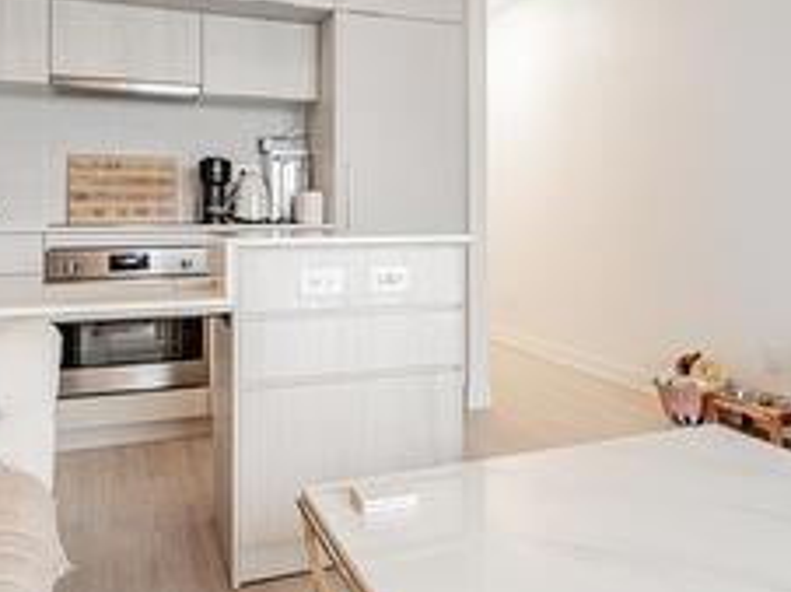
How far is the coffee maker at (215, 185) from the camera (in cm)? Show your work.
Edges: (213, 155), (218, 224)
Actual span ≈ 35.1 cm
Span in the image = √((218 − 213)² + (224 − 155)²) = 69 px
Focal length ≈ 770 px
Depth = focal length × actual span / span in the image = 770 × 35.1 / 69 = 391.7 cm
